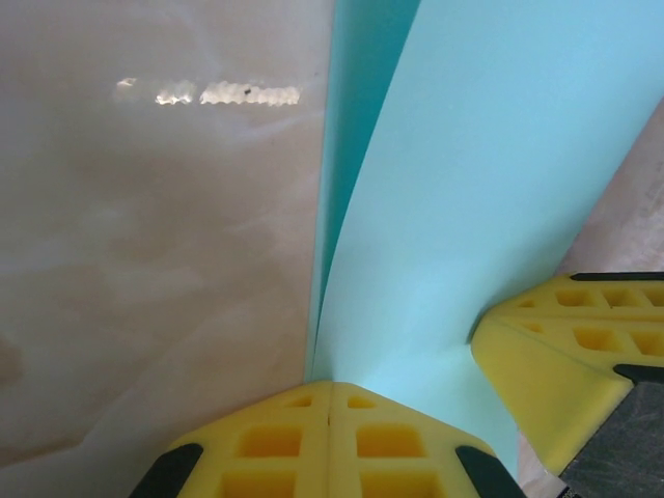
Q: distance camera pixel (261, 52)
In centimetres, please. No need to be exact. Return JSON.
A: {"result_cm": 5}
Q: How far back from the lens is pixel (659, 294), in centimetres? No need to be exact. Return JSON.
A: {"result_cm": 10}
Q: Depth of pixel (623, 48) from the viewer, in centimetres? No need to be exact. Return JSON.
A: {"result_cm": 10}
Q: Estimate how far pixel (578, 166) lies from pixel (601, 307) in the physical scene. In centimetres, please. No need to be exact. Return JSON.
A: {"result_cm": 4}
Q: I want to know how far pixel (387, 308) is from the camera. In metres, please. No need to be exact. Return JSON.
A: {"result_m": 0.09}
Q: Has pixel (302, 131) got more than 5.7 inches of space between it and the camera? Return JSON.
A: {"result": false}
